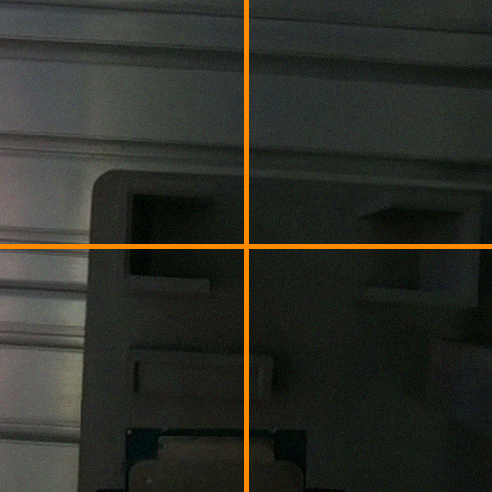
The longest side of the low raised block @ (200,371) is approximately 56 millimeters.
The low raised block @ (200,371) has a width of 18 millimeters.
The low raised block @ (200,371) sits 239 millimeters from the camera.
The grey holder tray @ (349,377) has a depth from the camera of 251 millimeters.
